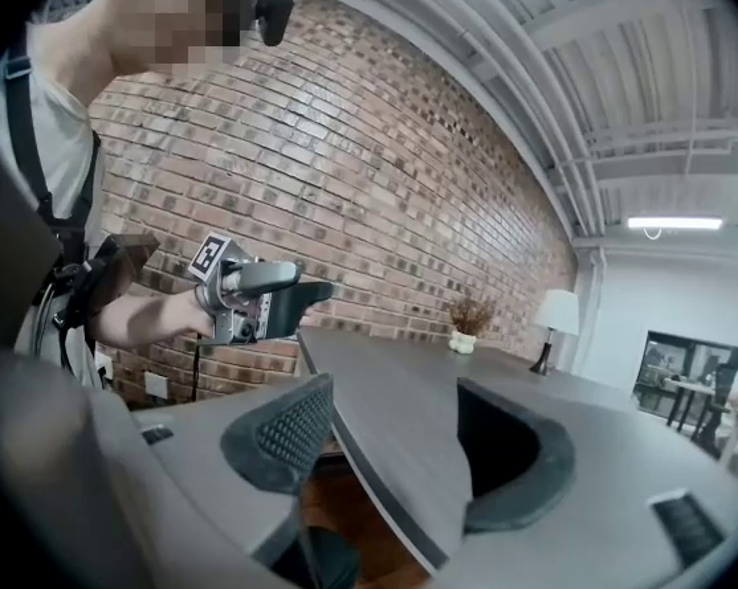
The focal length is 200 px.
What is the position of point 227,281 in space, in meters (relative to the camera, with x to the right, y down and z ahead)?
(-0.173, -0.014, 0.219)

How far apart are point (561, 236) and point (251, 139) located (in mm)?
3151

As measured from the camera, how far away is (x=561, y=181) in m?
1.518

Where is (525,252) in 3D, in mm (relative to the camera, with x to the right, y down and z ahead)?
(1303, -343, 1357)

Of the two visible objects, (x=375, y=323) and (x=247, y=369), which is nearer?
(x=247, y=369)

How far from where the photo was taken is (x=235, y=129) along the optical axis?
48.9 centimetres

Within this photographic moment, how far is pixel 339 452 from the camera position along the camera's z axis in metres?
0.845

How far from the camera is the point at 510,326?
138.6 centimetres

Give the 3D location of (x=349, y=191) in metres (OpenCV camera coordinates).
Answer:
(-0.081, -0.390, 0.701)

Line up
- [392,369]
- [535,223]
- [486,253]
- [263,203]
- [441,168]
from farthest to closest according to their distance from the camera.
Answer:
1. [535,223]
2. [486,253]
3. [441,168]
4. [263,203]
5. [392,369]

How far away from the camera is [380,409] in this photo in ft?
0.881

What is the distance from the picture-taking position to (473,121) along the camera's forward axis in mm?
921

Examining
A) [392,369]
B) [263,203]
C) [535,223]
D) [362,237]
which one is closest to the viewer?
[392,369]

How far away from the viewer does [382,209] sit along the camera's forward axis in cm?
76.8

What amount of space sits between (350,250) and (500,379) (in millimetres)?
677

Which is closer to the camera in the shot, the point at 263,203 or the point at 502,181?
the point at 263,203

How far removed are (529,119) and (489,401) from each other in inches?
102.89

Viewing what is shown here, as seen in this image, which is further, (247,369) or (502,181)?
(502,181)

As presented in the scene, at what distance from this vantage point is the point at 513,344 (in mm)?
1471

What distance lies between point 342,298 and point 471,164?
3.502 feet

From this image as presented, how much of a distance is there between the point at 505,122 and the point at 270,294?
2.018 m

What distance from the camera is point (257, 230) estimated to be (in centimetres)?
59.8

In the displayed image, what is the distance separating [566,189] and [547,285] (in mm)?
1117
